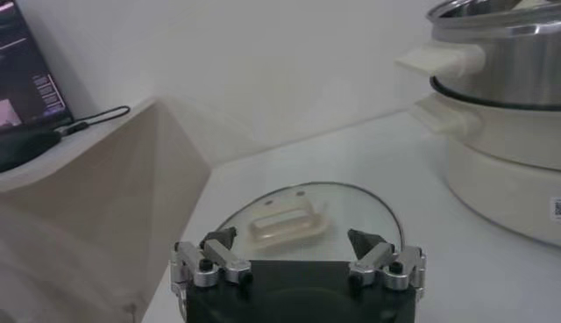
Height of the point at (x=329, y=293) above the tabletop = 17.2 centimetres
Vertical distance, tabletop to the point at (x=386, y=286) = 16.3 centimetres
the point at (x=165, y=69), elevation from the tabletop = 23.9 centimetres
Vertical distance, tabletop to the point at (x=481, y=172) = 6.6 centimetres
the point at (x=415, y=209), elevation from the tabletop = 0.0 centimetres
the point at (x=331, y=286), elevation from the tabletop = 17.1 centimetres
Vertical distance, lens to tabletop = 27.6 centimetres
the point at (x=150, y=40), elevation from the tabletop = 29.9 centimetres
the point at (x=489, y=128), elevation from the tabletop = 12.2 centimetres
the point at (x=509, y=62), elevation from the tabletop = 18.3 centimetres
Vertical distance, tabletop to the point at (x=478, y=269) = 0.0 centimetres
